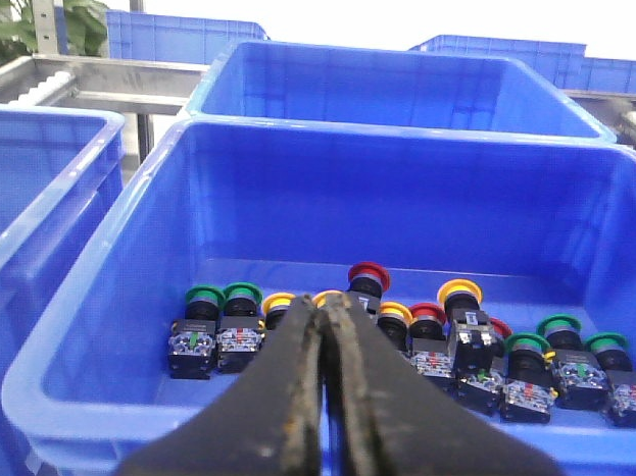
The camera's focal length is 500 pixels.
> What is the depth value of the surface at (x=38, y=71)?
It's about 95.8 centimeters away.
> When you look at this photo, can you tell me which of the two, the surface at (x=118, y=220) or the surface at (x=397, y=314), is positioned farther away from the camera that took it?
The surface at (x=397, y=314) is the farther one.
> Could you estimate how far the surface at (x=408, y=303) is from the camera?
About 50.4 centimeters.
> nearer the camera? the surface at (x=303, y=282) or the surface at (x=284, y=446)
That's the surface at (x=284, y=446).
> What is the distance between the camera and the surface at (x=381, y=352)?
The surface at (x=381, y=352) sits about 9.6 centimeters away.
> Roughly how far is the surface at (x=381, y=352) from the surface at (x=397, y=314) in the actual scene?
About 36.3 centimeters.
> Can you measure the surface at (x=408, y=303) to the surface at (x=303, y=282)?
The distance is about 10.8 centimeters.
